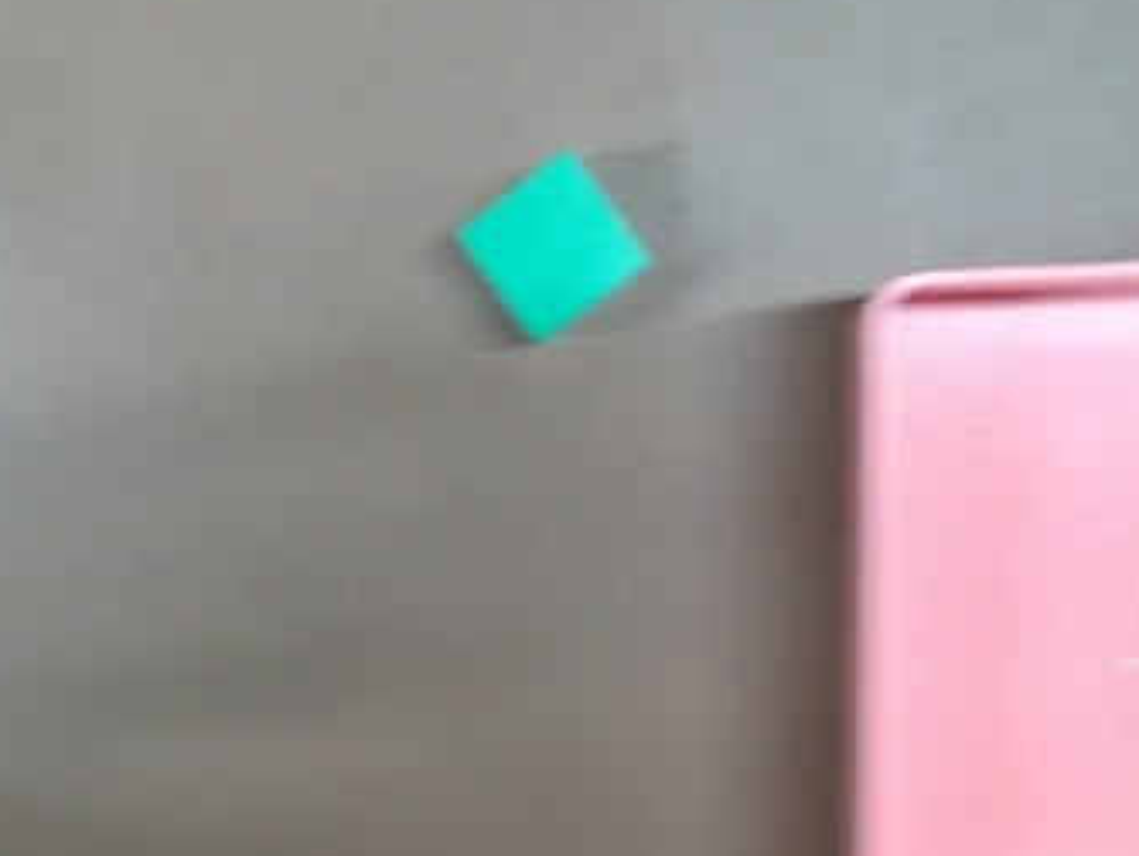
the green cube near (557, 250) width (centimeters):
5.2
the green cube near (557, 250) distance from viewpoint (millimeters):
463
